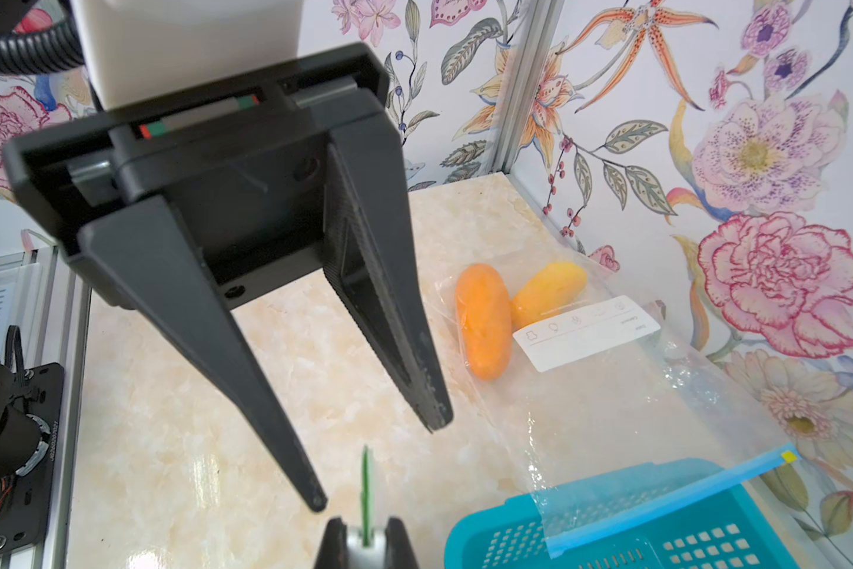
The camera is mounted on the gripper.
Before I pick it up, is the mango at pixel column 481, row 290 wider than 10 centimeters? Yes or no?
No
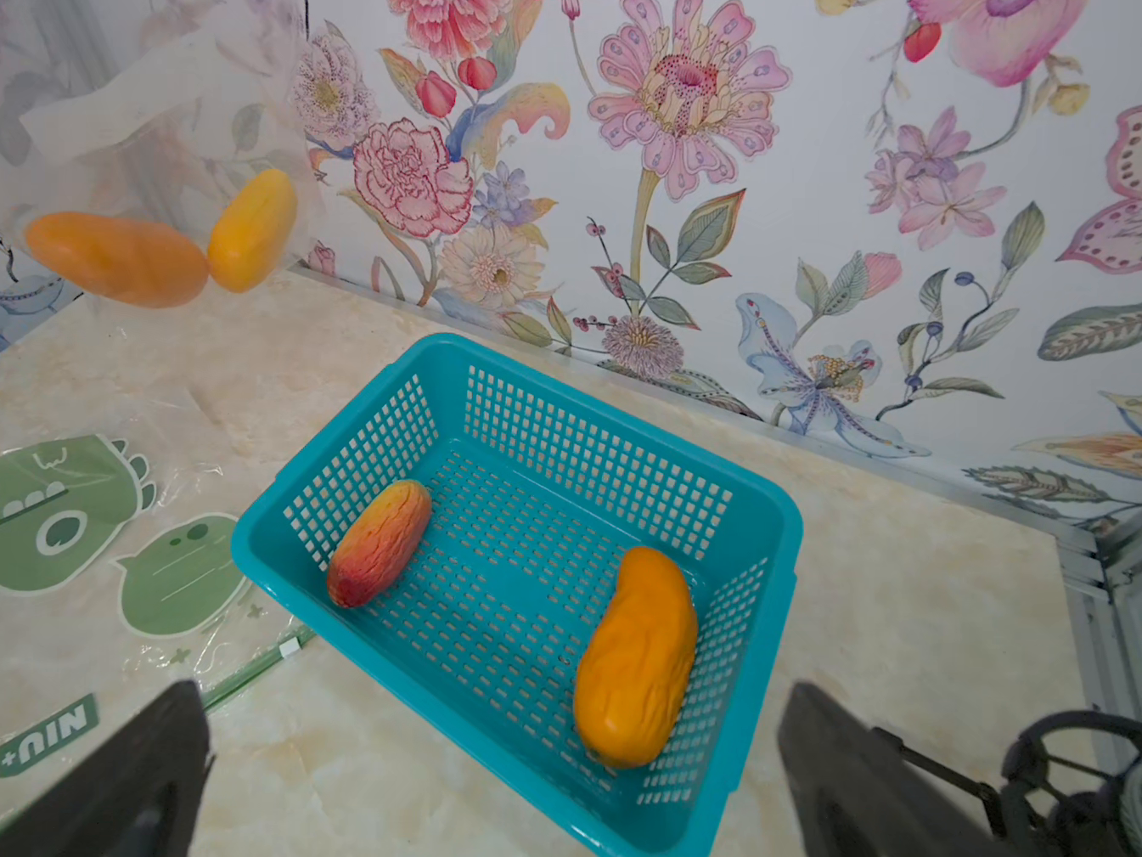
Before I pick it up, is the teal basket wider than 90 centimeters? Yes or no?
No
